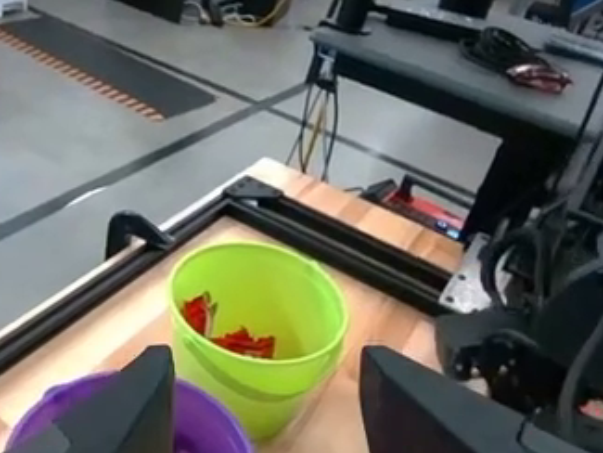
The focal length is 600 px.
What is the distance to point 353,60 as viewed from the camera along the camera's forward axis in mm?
1019

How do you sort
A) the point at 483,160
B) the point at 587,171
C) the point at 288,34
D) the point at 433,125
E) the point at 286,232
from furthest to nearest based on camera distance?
the point at 288,34 → the point at 433,125 → the point at 483,160 → the point at 286,232 → the point at 587,171

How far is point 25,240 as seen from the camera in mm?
1925

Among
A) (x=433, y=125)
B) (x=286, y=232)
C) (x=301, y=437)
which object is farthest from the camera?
(x=433, y=125)

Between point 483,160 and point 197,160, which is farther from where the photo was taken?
point 483,160

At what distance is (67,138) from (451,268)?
2202 millimetres

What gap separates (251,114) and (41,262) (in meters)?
1.616

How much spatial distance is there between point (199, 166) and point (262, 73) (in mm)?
1327

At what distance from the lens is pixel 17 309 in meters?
1.652

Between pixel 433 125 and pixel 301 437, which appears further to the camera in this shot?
pixel 433 125

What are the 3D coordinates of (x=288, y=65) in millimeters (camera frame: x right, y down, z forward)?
(-99, -1018, 3927)

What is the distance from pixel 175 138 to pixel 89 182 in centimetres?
57.5

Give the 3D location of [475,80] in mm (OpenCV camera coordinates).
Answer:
(262, -222, 984)

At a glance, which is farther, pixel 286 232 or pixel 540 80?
pixel 540 80

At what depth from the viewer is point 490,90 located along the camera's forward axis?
3.138ft

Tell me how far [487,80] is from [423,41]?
0.167 metres

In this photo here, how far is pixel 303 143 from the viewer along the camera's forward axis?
4.073 feet

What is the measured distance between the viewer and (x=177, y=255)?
678 mm

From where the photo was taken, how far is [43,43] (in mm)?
3414

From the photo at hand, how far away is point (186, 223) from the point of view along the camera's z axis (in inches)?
28.07

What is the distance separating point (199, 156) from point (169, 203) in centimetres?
43.7

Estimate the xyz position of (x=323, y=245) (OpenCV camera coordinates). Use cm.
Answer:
(2.4, 2.5, 74.6)

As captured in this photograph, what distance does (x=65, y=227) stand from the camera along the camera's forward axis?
2.036 meters
